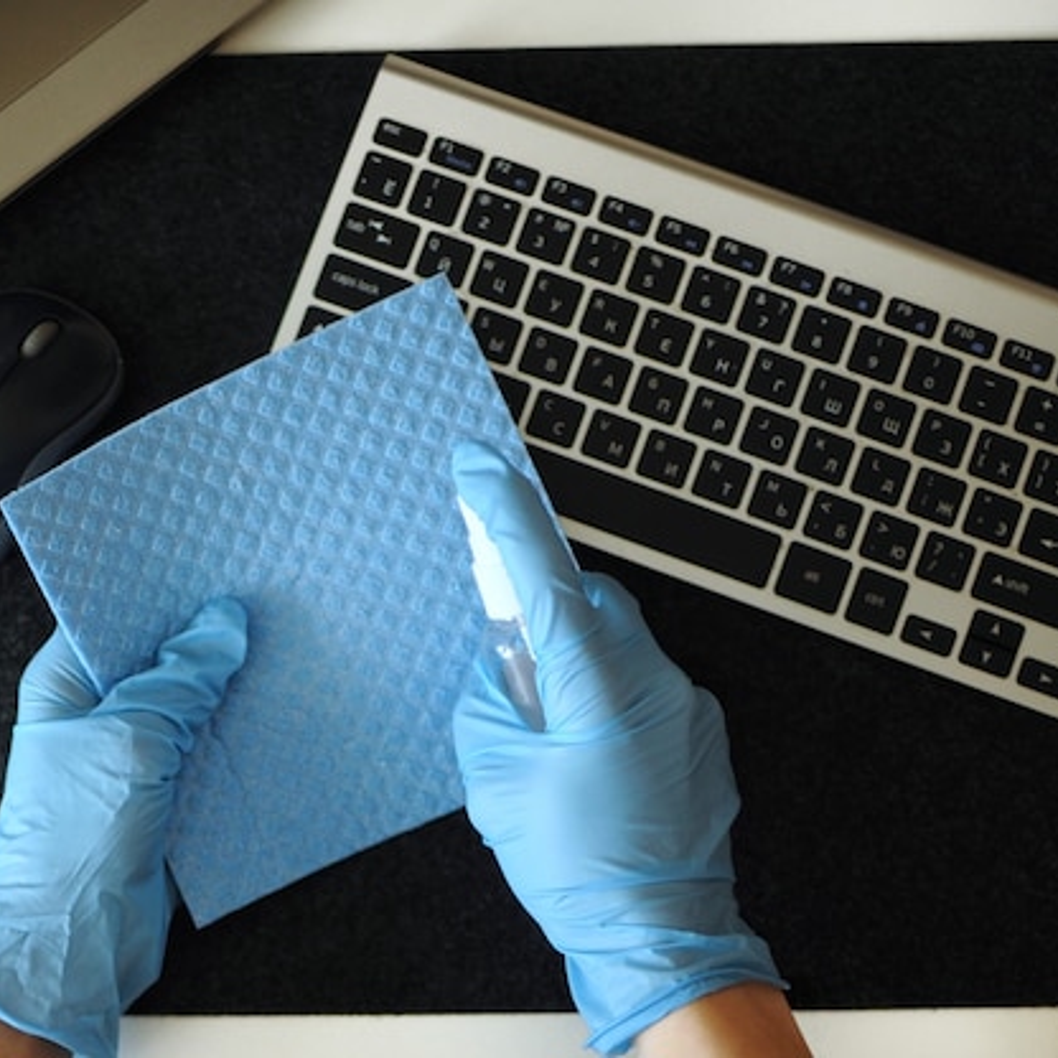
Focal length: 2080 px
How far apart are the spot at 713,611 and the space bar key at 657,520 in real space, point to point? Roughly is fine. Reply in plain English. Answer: Around 0.05 meters.
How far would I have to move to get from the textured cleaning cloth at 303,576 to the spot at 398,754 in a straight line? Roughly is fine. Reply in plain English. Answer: That's roughly 0.07 meters.
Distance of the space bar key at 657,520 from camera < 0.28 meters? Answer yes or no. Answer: no
